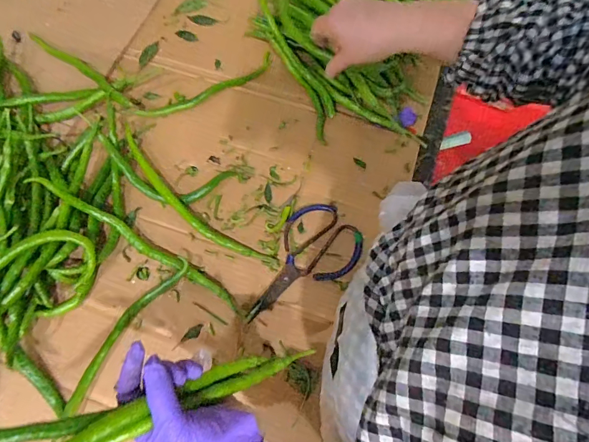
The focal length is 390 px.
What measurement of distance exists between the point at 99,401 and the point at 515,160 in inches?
18.95

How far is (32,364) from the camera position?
1.435 ft

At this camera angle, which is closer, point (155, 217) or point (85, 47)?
point (155, 217)

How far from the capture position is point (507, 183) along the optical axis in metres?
0.22

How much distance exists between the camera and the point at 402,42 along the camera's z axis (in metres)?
0.43

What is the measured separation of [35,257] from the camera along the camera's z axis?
451 millimetres

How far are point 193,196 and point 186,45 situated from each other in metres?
0.28

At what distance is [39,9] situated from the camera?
2.105 feet

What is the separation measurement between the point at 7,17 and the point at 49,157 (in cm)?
32.9

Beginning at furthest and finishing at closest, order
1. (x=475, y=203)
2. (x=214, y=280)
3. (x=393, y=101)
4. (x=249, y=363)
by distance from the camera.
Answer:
(x=393, y=101)
(x=214, y=280)
(x=249, y=363)
(x=475, y=203)

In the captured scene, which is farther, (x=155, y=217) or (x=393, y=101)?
(x=393, y=101)

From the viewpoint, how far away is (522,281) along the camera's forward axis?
0.20 meters

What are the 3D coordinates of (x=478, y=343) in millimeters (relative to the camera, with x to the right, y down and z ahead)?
(91, 62, 203)

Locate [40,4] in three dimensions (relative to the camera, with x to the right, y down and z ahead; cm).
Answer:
(-45.0, -38.4, 64.6)

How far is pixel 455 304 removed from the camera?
22.5cm

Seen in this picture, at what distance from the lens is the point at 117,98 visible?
1.747 ft

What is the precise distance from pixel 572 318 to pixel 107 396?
0.47m

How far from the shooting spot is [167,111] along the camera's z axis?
0.59m

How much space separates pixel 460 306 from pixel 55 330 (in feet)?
1.55

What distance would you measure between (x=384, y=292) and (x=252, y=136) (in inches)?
14.04

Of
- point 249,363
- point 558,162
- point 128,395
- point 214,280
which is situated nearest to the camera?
point 558,162

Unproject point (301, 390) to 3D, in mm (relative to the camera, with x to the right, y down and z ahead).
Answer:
(6, 203, 465)

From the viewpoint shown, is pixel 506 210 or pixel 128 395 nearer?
pixel 506 210
